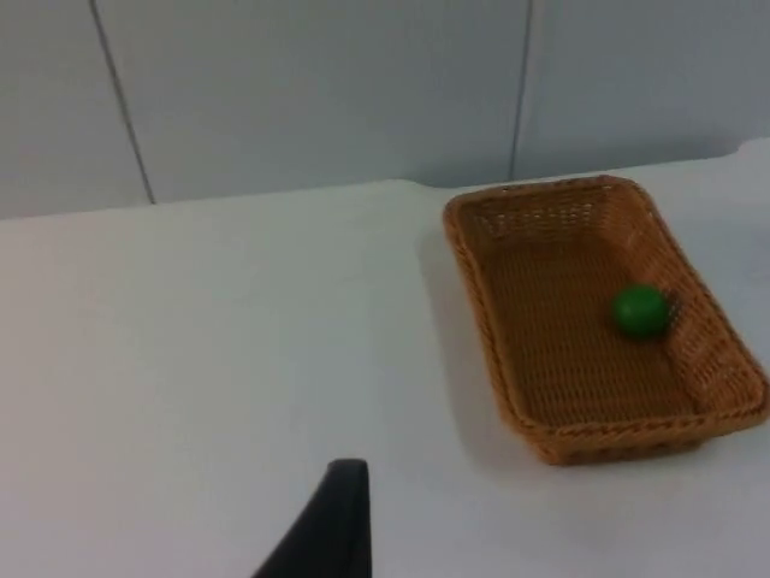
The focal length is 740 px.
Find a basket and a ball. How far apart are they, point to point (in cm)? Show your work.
Basket: pixel (483, 316), depth ≈ 59.4 cm
Ball: pixel (640, 310), depth ≈ 61.4 cm
Offset in the image plane ≈ 13.3 cm
Depth offset = 61.4 − 59.4 = 2.0 cm
Total distance = √(offset in the image plane² + depth offset²) = √(13.3² + 2.0²) = 13.4 cm
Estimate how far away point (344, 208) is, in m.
0.81
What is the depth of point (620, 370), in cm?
61.2
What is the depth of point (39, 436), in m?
0.58
